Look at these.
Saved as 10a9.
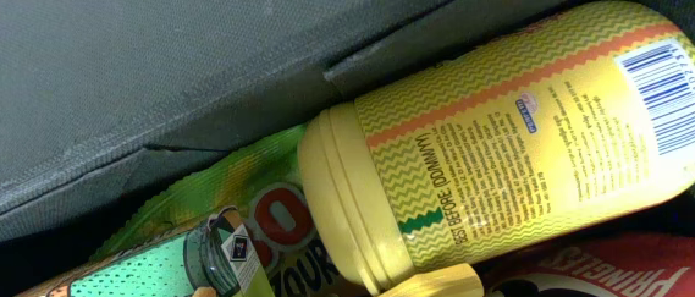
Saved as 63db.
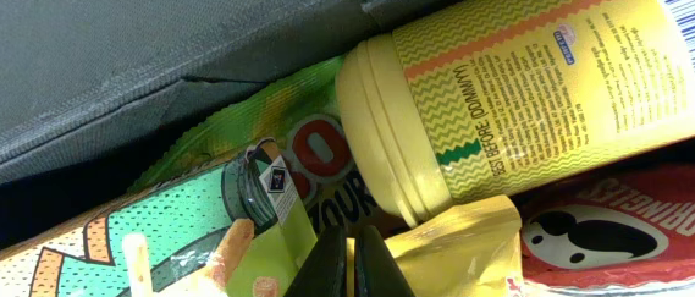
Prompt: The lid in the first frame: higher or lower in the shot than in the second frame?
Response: lower

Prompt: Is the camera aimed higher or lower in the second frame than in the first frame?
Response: lower

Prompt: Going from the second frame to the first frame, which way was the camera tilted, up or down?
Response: up

